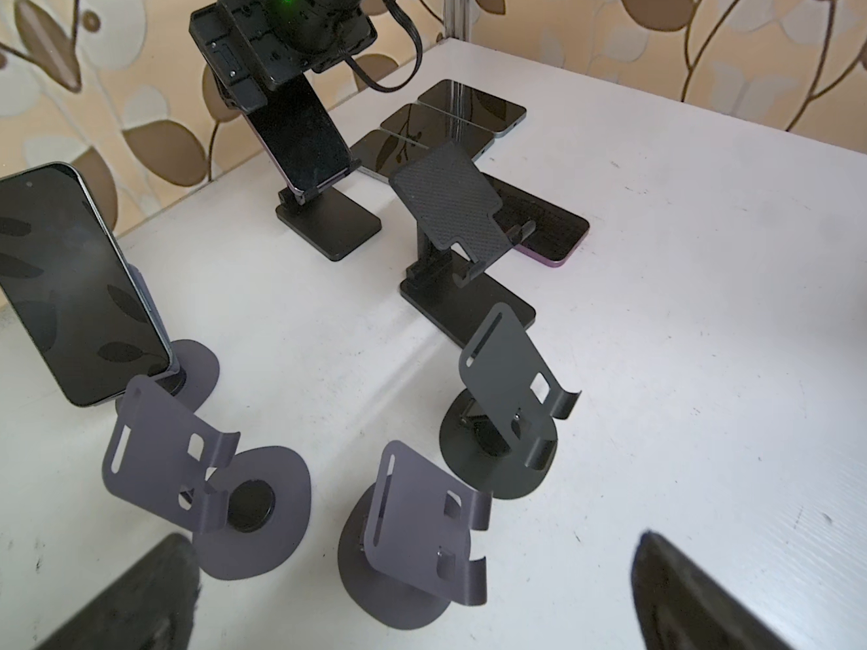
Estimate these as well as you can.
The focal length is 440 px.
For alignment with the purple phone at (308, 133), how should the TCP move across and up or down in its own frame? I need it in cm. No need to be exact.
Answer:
left by 10, then up by 4
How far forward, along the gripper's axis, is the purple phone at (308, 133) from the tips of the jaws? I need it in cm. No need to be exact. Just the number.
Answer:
38
